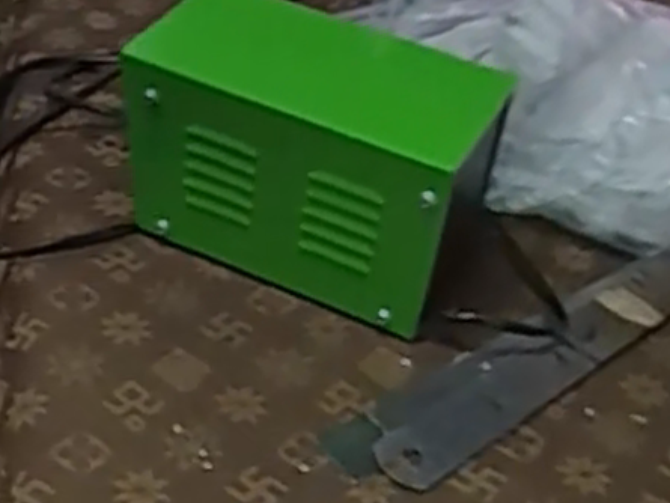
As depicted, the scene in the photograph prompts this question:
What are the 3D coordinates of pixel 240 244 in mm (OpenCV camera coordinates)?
(-46, -3, 542)

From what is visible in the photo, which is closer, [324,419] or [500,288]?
[324,419]

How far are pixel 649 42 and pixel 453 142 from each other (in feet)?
0.607

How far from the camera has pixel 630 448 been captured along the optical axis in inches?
19.40

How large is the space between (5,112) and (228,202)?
0.208 m

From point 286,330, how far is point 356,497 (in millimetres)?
97

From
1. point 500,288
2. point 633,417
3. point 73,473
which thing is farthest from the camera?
point 500,288

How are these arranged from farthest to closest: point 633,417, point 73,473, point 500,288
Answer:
point 500,288, point 633,417, point 73,473

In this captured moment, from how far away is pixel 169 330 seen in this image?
51.2 centimetres

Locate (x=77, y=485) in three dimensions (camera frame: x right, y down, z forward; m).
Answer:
(-0.103, 0.094, 0.445)

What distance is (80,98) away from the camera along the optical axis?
62.4cm

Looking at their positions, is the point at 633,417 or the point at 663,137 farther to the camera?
the point at 663,137

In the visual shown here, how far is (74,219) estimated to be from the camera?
574 mm

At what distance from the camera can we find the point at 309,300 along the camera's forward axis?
1.765 feet

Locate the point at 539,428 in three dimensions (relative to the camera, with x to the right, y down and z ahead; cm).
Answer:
(8.9, 7.7, 49.6)

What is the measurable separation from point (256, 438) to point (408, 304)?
0.099 metres

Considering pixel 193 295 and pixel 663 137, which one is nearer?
pixel 193 295

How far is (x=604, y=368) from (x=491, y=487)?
94 mm

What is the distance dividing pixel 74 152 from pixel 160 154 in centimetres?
9.8

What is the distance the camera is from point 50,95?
644 millimetres

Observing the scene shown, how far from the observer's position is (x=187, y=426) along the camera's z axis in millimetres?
476

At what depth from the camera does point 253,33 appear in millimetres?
534

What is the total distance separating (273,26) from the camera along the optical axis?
0.538 m
